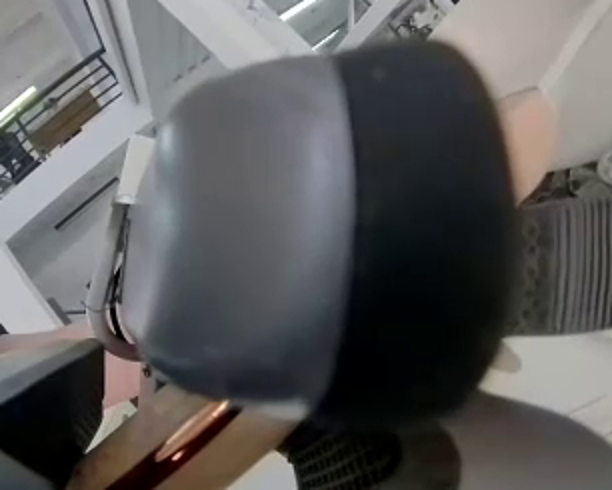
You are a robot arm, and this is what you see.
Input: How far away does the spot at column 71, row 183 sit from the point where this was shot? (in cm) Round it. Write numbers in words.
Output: Two hundred sixty-three centimetres
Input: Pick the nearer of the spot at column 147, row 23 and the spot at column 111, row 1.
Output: The spot at column 111, row 1
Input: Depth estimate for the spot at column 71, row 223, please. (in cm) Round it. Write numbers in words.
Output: Three hundred twenty-two centimetres
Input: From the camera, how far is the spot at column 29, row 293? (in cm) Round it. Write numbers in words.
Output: One hundred forty-two centimetres
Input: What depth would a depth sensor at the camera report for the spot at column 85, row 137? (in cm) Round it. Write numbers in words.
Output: Two hundred sixty-six centimetres
